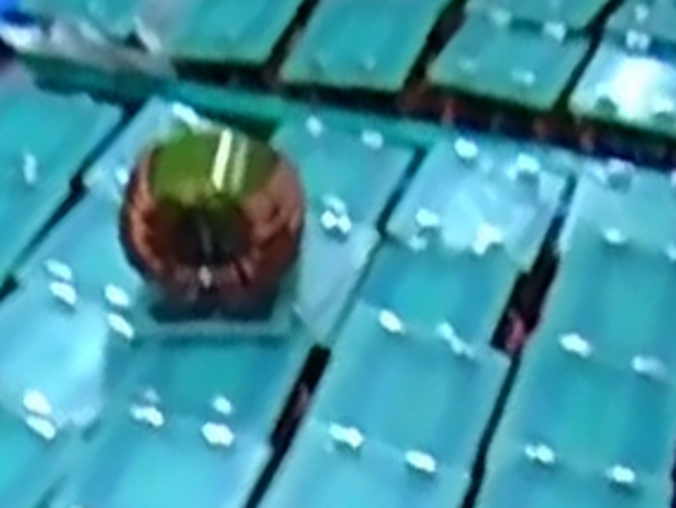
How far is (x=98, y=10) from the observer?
2.058 feet

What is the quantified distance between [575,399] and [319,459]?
7.1 cm

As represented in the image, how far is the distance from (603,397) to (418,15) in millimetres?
220

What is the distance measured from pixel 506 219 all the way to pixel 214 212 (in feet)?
0.33

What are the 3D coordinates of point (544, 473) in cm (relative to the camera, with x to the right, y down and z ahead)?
(5.1, 5.5, 42.0)

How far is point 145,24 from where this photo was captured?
2.045ft

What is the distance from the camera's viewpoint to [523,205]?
0.53 metres

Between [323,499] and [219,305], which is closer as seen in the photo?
[323,499]

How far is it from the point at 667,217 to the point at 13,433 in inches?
8.25

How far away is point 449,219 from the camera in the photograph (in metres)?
0.52

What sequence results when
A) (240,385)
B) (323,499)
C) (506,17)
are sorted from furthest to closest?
(506,17), (240,385), (323,499)

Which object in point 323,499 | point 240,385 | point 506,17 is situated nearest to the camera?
point 323,499

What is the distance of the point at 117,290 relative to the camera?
49.8 cm

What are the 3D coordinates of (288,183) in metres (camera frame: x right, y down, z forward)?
(-0.014, -0.020, 0.475)

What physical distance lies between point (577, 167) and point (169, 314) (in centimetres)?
15.6

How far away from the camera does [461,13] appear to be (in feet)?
2.13

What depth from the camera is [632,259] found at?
1.598ft

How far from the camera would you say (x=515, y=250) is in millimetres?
512

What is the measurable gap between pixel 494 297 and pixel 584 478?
8.7cm

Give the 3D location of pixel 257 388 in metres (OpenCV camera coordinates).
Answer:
(-0.022, 0.037, 0.475)

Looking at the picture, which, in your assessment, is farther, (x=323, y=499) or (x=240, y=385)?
(x=240, y=385)

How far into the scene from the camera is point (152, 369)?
19.06 inches

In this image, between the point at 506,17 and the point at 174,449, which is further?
the point at 506,17
